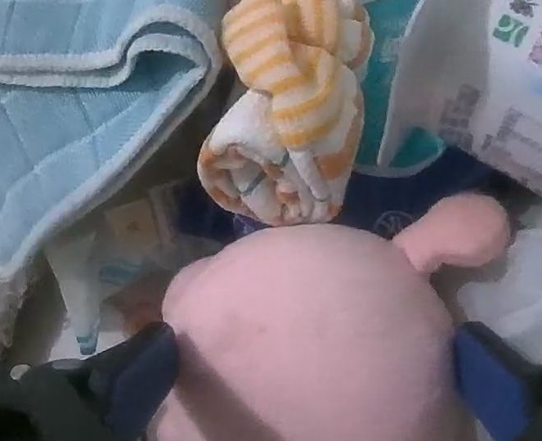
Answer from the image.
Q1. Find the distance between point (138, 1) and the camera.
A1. about 7.7 in

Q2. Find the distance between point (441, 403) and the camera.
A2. about 4.9 in

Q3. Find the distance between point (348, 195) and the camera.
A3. about 7.5 in

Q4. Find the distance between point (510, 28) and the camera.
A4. about 5.0 in

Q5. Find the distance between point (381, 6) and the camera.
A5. about 8.0 in

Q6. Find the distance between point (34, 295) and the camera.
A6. about 11.3 in

